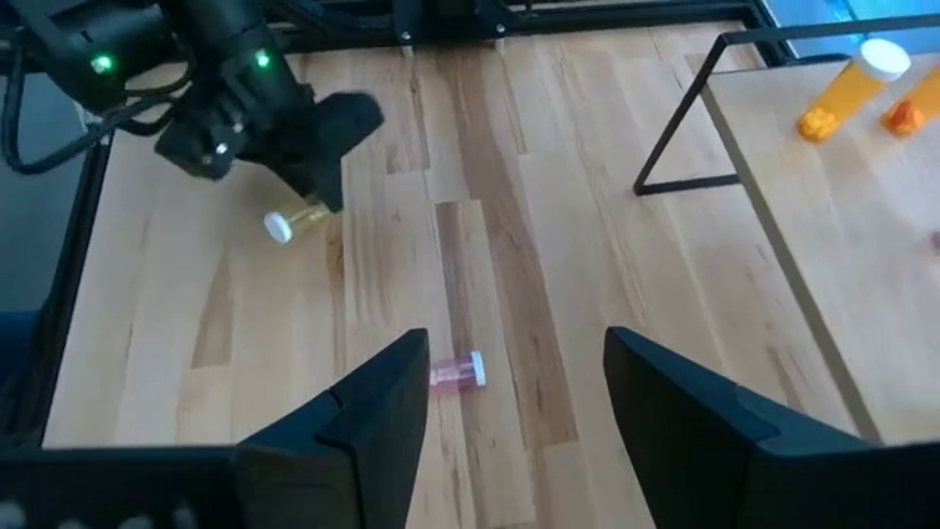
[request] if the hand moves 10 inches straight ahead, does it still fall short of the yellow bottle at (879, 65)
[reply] no
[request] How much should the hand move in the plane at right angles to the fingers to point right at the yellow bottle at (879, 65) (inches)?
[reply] right by 8.4 inches; up by 2.7 inches
